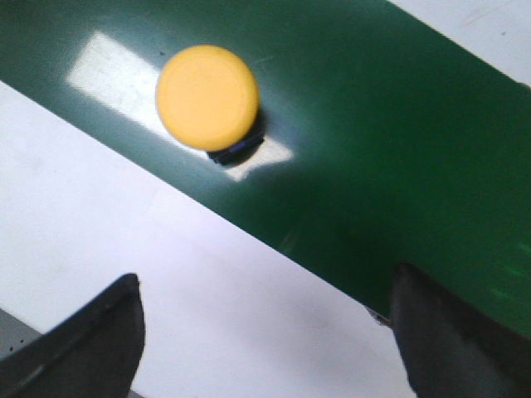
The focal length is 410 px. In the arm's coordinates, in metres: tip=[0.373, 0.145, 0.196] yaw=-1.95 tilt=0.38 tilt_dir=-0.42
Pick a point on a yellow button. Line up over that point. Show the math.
Yellow button: at (207, 89)
Spot straight below the gripper: (269, 251)
Error right in the image ≈ -0.022 m
Error up in the image ≈ 0.070 m
Image right, in the arm's axes = (cos(yaw), sin(yaw)) = (cos(-1.95), sin(-1.95)) = (-0.370, -0.929)
Image up, in the arm's axes = (-sin(yaw), cos(yaw)) = (0.929, -0.370)
Move = error right × image right + error up × image up = -0.022 × (-0.370, -0.929) + 0.070 × (0.929, -0.370) = (0.073, -0.005) m
Goal = tip + move = (0.373, 0.145) + (0.073, -0.005) = (0.446, 0.140) m
Distance to move = √(0.073² + (-0.005)²) = 0.073 m
Lined up to begin with (within 0.02 m)? 0.073 ≥ 0.02, so no
